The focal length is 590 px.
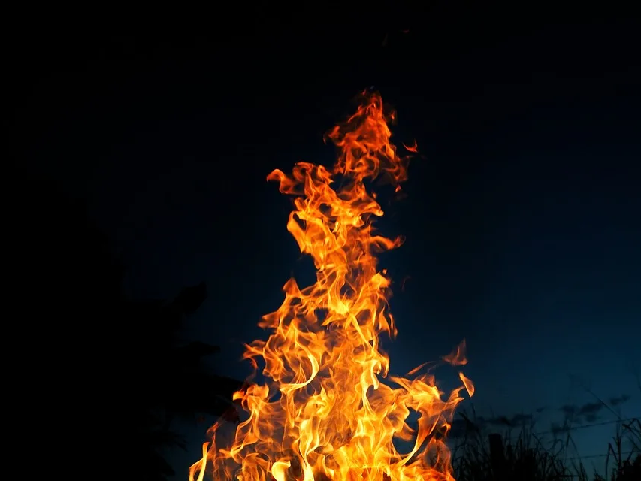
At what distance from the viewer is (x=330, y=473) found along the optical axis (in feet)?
16.9

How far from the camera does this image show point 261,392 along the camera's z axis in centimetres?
623

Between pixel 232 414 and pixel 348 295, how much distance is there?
14.1 metres

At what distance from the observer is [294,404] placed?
588cm

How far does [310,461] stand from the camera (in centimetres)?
532

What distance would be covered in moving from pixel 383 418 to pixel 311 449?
0.76 m

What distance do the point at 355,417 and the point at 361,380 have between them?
1.29ft

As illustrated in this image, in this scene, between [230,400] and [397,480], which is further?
[230,400]

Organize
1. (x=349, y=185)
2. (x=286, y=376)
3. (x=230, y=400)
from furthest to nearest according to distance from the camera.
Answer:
(x=230, y=400) > (x=349, y=185) > (x=286, y=376)

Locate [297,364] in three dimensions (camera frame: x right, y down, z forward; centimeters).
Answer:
(-24, 134, 633)

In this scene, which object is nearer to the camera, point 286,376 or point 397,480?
point 397,480

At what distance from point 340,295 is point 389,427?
1617 mm

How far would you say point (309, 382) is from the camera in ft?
19.9

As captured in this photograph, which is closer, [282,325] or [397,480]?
[397,480]

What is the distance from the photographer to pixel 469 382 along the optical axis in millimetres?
5974

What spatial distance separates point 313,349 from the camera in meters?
6.37

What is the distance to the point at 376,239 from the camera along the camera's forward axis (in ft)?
23.4

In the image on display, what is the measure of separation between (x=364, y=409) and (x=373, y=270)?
1720 millimetres

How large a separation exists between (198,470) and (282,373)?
52.7 inches

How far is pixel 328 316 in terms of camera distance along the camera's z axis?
6503 mm

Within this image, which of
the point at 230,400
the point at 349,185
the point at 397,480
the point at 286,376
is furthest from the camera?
the point at 230,400

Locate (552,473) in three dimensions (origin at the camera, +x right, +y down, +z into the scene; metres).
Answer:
(2.06, 2.07, 5.20)

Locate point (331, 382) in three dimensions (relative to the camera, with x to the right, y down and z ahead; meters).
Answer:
(0.11, 1.47, 6.06)
